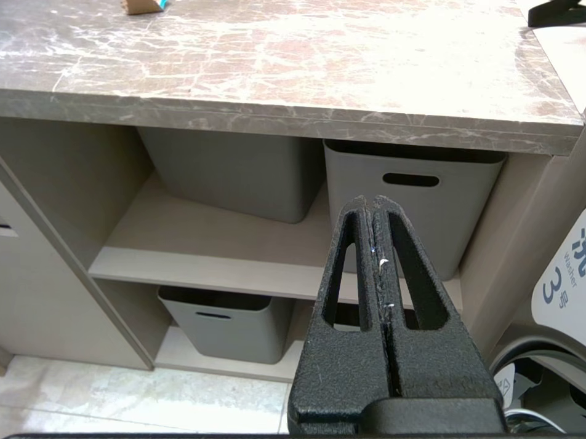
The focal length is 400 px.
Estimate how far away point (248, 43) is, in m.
0.51
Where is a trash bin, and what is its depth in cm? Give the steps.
Position in the image: (233, 323)
Endpoints: (174, 318), (286, 332)
Span in pixels = √((286 - 174)² + (332 - 318)²) = 113 px
Real span ≈ 27.0 cm
Distance from the camera = focal length · real span / span in pixels = 400 · 27.0 / 113 = 95.6 cm
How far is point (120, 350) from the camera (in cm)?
100.5
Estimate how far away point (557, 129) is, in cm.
39.1
